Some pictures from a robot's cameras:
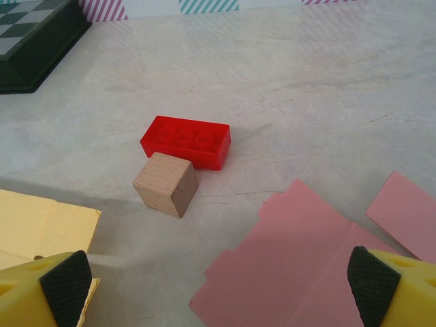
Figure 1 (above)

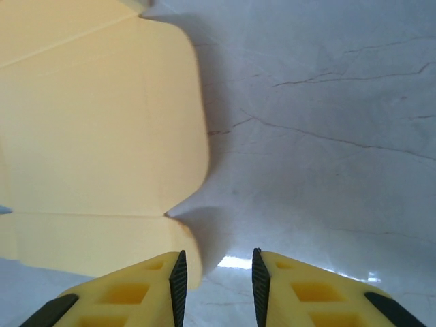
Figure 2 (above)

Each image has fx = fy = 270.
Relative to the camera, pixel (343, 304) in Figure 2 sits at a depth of 0.057 m.
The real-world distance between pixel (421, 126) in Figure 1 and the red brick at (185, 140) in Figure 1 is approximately 0.187 m.
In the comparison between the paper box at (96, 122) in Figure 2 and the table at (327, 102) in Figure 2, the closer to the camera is the table.
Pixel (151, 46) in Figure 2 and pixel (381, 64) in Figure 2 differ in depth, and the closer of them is pixel (381, 64) in Figure 2.
